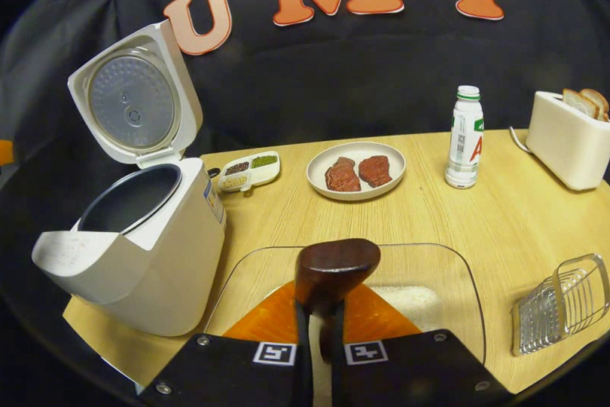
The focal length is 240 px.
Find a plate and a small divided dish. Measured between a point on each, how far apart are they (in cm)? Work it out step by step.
Plate: at (358, 150), depth ~ 58.2 cm
Small divided dish: at (251, 171), depth ~ 60.0 cm
Gap across the image ~ 27.4 cm
Depth gap = 60.0 - 58.2 = 1.8 cm
Total distance = sqrt(gap across the image**2 + depth gap**2) = sqrt(27.4**2 + 1.8**2) = 27.5 cm
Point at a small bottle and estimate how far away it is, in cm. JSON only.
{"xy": [468, 112], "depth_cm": 32.6}
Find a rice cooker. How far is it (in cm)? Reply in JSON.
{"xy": [133, 259], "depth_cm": 15.6}
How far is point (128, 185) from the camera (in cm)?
31.9
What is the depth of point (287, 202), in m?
0.48
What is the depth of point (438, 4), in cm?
44.6
